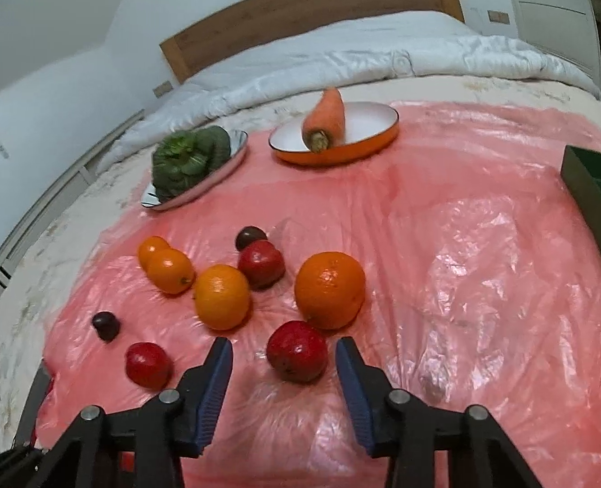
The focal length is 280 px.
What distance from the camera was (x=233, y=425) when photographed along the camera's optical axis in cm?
12.4

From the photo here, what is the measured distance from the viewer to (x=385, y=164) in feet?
0.853

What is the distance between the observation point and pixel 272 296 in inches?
7.31

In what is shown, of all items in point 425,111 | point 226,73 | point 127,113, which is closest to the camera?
point 425,111

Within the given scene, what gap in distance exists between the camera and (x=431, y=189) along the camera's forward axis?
0.204m

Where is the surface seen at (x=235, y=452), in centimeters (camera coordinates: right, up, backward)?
(-3.3, -10.8, -11.2)

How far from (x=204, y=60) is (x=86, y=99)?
81.8 centimetres

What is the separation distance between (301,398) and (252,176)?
0.265 m

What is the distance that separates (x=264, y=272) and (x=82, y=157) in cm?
175.8

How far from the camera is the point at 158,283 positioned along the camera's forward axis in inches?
8.32

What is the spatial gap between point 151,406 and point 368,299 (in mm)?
128

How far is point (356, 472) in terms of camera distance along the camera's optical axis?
0.297 feet

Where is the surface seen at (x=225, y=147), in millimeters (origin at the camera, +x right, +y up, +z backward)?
(-99, 131, -349)

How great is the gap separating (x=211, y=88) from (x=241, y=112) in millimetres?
587

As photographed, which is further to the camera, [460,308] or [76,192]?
[76,192]

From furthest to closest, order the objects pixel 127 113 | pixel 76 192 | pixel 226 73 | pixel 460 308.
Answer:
1. pixel 127 113
2. pixel 76 192
3. pixel 226 73
4. pixel 460 308

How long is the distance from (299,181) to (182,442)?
26.2 cm

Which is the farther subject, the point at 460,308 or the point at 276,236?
the point at 276,236

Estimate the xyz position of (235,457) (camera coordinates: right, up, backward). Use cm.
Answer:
(-3.3, -11.1, -11.0)

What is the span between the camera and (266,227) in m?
0.243

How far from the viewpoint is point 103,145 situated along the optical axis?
4.579 ft

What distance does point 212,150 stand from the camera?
1.093 ft

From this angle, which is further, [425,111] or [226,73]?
[226,73]
